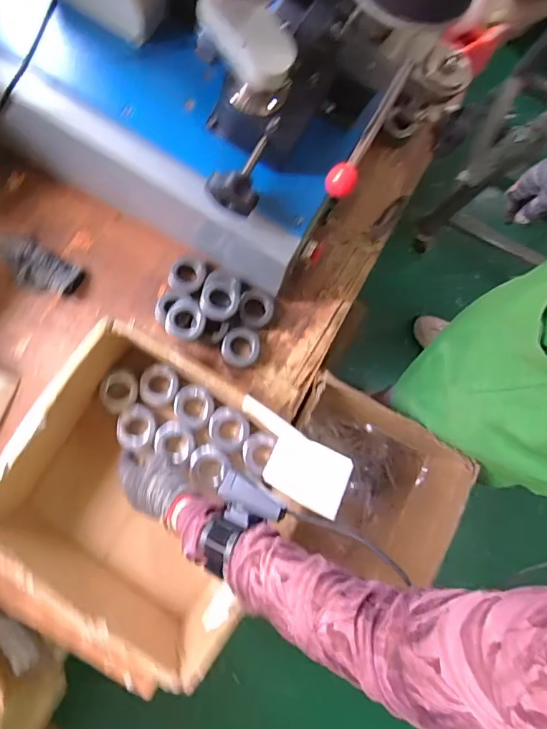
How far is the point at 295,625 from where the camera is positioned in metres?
0.377

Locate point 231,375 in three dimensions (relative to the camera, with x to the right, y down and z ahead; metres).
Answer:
(-0.078, 0.011, 0.725)

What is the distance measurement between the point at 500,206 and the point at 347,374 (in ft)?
1.970

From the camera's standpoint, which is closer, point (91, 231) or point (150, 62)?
point (150, 62)

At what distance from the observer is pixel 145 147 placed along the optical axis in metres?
0.531

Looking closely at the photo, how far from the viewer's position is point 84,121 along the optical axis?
50.4 centimetres

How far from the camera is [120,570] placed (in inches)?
25.33

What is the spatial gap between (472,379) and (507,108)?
1263mm

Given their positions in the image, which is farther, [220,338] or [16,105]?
[220,338]

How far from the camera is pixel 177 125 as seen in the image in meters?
0.540

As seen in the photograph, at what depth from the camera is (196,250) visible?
71.1cm

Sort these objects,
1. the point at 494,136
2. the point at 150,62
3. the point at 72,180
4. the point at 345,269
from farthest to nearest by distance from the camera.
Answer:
1. the point at 494,136
2. the point at 345,269
3. the point at 72,180
4. the point at 150,62

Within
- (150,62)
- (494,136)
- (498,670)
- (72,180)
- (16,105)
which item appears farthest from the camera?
(494,136)

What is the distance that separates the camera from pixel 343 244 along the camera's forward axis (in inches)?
30.83

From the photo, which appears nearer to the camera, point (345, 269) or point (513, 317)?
point (513, 317)

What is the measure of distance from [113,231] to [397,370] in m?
0.993

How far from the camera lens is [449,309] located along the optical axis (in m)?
1.553

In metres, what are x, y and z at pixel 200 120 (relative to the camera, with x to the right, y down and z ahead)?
(-0.101, -0.325, 0.548)

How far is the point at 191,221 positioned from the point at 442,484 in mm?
609

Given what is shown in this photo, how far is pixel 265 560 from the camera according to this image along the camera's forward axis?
1.350 feet

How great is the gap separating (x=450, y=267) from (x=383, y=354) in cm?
35.2

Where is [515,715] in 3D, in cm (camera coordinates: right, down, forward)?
(11.8, 17.7, 26.5)

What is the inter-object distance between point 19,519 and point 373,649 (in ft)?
1.572
